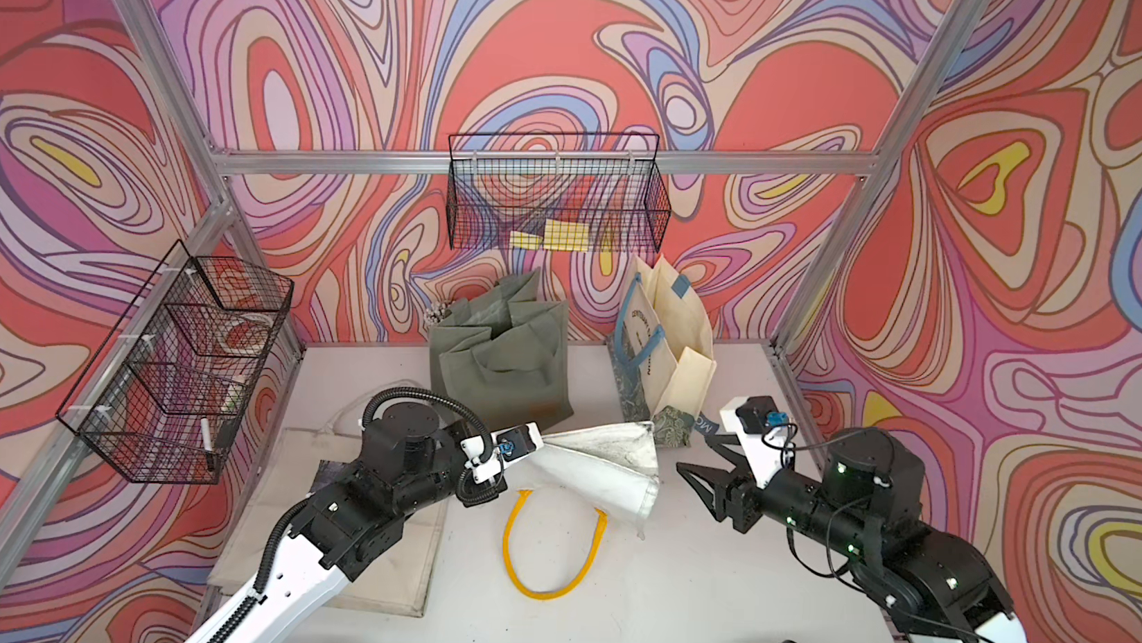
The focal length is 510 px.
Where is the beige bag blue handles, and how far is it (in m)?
(662, 358), 0.921 m
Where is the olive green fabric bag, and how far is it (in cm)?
(499, 349), 84.3 cm
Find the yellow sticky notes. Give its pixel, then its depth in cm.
(566, 234), 93.6 cm
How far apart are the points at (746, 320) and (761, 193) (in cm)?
34.1
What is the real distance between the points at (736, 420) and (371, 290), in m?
0.88
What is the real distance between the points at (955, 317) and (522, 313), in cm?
67.7
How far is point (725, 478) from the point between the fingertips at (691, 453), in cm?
8.9
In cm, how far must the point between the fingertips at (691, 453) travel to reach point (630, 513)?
11.6
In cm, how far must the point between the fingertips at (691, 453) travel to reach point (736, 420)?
11.8
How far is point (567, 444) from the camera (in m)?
0.67
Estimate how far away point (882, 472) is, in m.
0.42
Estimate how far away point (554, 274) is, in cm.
113.4
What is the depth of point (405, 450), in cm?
49.1
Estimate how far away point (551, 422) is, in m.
1.07
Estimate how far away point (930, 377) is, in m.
0.81
